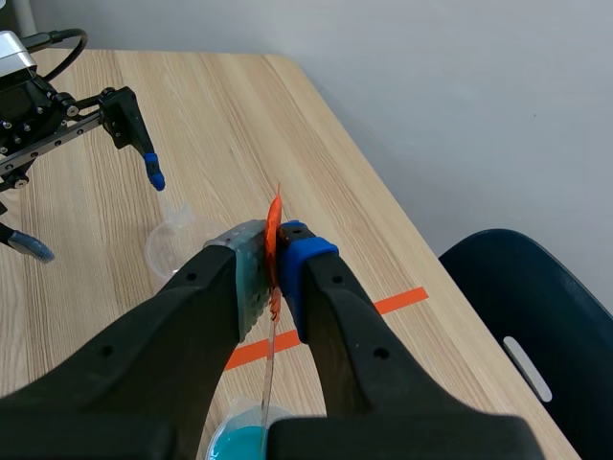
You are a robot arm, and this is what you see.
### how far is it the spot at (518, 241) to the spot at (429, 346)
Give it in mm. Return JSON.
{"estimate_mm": 243}

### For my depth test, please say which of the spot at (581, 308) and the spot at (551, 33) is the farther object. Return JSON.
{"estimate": "spot at (551, 33)"}

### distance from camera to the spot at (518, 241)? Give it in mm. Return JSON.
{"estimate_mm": 609}

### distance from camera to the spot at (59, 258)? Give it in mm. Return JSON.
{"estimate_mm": 452}

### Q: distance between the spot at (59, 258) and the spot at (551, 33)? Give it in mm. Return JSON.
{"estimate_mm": 952}

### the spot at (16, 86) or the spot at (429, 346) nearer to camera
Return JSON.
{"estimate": "spot at (16, 86)"}

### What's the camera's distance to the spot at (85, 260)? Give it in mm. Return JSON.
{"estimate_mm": 460}

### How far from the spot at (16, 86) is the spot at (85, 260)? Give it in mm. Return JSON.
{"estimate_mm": 245}

